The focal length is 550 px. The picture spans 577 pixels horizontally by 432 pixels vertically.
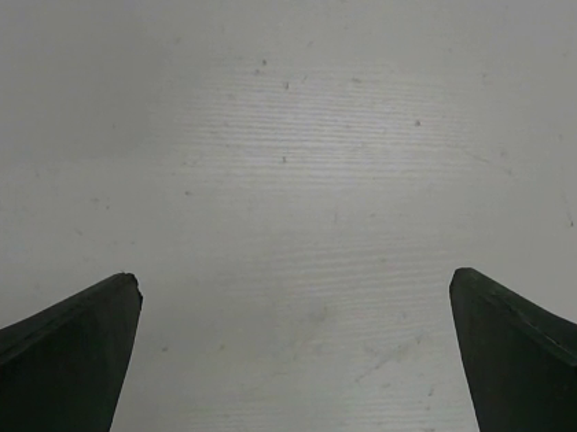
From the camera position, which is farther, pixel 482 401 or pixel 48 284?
pixel 48 284

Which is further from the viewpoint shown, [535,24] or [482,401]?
[535,24]

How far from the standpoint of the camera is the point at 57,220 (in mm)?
308

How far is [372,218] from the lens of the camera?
332 mm

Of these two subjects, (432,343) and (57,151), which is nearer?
(57,151)

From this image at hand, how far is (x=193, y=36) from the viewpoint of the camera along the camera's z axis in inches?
12.45

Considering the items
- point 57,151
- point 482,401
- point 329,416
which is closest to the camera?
point 482,401

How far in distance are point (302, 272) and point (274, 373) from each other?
2.47 inches

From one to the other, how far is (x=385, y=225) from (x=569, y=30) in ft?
0.596

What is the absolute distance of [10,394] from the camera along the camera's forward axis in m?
0.090

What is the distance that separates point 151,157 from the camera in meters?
0.314

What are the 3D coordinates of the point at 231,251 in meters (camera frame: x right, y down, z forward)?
(-0.033, 0.021, 0.320)

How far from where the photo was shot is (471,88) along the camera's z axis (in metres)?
0.340

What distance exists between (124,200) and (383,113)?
0.534 ft

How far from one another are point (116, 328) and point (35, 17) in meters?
0.241

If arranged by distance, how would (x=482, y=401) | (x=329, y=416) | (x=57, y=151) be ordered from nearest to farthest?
(x=482, y=401), (x=57, y=151), (x=329, y=416)

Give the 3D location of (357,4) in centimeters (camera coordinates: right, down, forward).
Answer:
(4.3, -13.0, 32.9)

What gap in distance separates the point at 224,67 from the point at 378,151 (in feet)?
0.343

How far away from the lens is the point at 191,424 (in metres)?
0.318

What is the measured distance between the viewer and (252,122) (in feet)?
1.054

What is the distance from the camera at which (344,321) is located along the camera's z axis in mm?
330

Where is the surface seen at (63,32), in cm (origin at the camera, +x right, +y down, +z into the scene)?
(-12.5, -10.3, 30.7)

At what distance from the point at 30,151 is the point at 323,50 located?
17.7 centimetres
